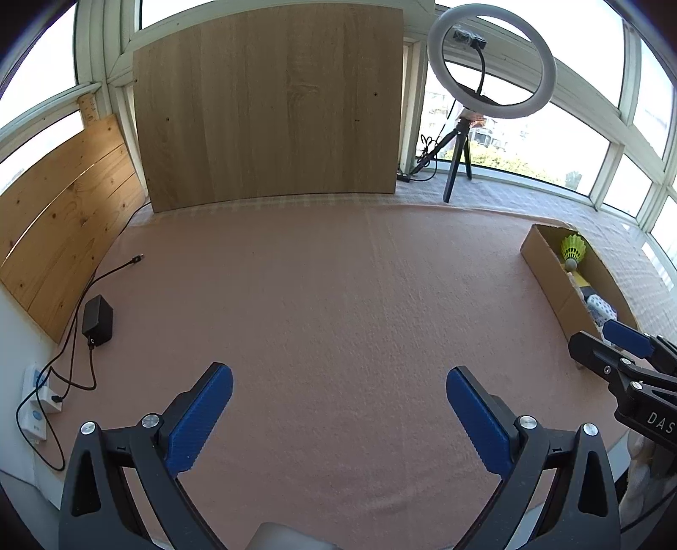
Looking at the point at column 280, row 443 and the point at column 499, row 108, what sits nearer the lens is the point at column 280, row 443.
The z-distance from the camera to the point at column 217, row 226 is 0.436 m.
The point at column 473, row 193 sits 0.552 m from the camera.
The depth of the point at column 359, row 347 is 0.287 m.
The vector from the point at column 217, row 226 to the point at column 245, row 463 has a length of 0.394 m.
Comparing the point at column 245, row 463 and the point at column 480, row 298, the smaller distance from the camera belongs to the point at column 245, row 463.
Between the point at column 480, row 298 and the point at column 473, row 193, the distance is 0.357 m.
